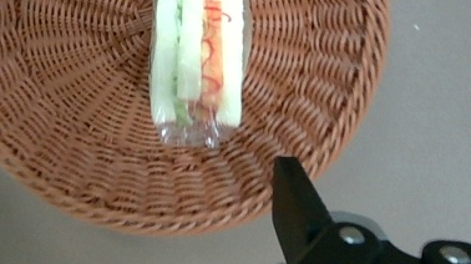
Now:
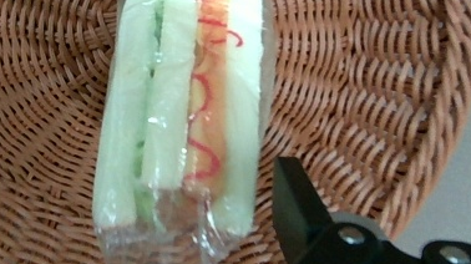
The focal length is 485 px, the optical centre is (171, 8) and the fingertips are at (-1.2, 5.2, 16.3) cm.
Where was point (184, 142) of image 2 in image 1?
[200, 77]
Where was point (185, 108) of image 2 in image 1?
[199, 59]
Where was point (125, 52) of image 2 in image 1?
[161, 28]
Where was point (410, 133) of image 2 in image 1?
[349, 78]
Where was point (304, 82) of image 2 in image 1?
[279, 50]
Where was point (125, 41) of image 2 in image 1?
[160, 21]
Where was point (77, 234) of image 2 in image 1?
[126, 167]
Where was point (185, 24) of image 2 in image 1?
[196, 10]
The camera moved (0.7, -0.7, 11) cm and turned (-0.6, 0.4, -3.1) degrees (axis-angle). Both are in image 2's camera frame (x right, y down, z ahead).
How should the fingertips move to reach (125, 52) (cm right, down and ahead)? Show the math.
In image 1: (161, 28)
Lens distortion: small
Corrected for the turn = (161, 28) rotated by (0.6, -0.4, 3.1) degrees = (157, 22)
Parallax in x = 157 − 125 = 32 px
Pixels from centre = 157 − 171 = -14 px
Depth = (focal length × move right − pixels from centre × move ahead) ÷ parallax = (485 × 0.7 − (-14) × 11) ÷ 32 = (339.5 − (-154)) ÷ 32 = 493.5 ÷ 32 = 15.4 cm
Right of the camera = (x − centre x) × depth ÷ focal length = (125 − 171) × 15.4 ÷ 485 = -1.5 cm
Down from the camera = (y − centre y) × depth ÷ focal length = (52 − 8) × 15.4 ÷ 485 = 1.4 cm
From the fingertips = (right, down, depth) − fingertips = (-1.5, 1.4, 15.4) − (-1.2, 5.2, 16.3) = (-0.3, -3.8, -0.9) cm
Would the fingertips close on that exact spot? no
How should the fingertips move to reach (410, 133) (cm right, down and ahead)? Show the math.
In image 1: (349, 78)
Lens distortion: small
Corrected for the turn = (349, 78) rotated by (0.6, -0.4, 3.1) degrees = (341, 82)
Parallax in x = 341 − 410 = -69 px
Pixels from centre = 341 − 171 = 170 px
Depth = (focal length × move right − pixels from centre × move ahead) ÷ parallax = (485 × 0.7 − 170 × 11) ÷ (-69) = (339.5 − 1870) ÷ (-69) = -1530.5 ÷ (-69) = 22.2 cm
Right of the camera = (x − centre x) × depth ÷ focal length = (410 − 171) × 22.2 ÷ 485 = 10.9 cm
Down from the camera = (y − centre y) × depth ÷ focal length = (133 − 8) × 22.2 ÷ 485 = 5.7 cm
From the fingertips = (right, down, depth) − fingertips = (10.9, 5.7, 22.2) − (-1.2, 5.2, 16.3) = (12.1, 0.5, 5.9) cm
Would the fingertips close on that exact spot? no
